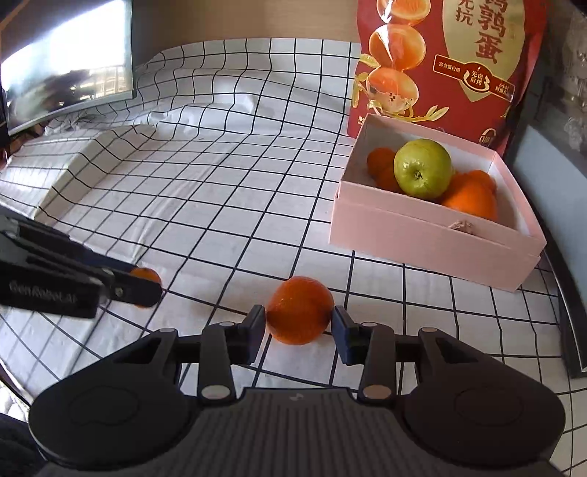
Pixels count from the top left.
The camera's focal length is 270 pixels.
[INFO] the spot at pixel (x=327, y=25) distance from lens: 346 mm
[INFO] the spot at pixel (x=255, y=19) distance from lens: 360 mm
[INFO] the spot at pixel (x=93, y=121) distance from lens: 482 mm
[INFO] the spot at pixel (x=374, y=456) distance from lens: 37 mm
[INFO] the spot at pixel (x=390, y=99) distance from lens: 326 mm
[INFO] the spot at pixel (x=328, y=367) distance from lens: 168 mm
